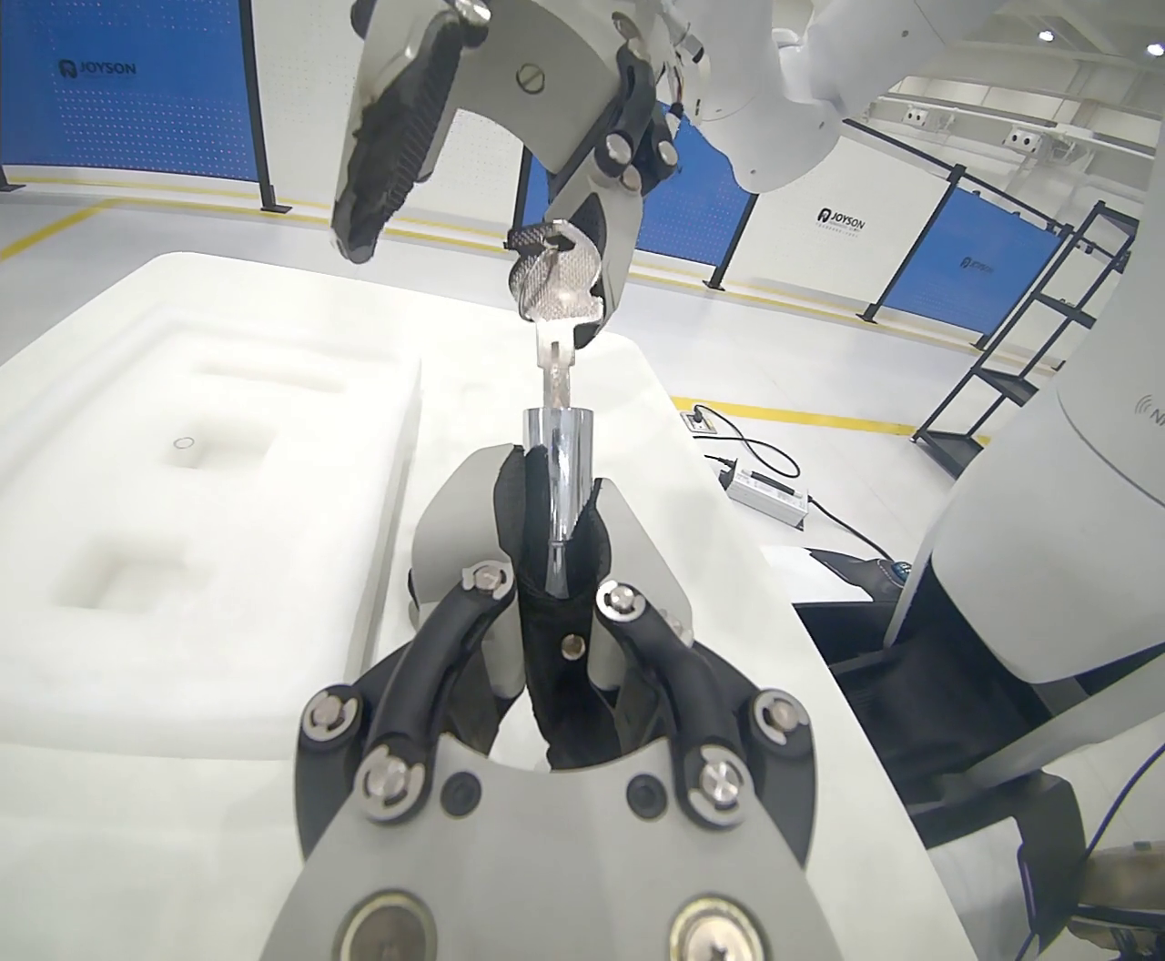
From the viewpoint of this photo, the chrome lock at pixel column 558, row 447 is 109 millimetres away.
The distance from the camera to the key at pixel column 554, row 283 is 116 millimetres.
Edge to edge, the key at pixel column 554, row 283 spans 24 millimetres.
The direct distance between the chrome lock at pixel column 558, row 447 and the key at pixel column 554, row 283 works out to 45 millimetres.
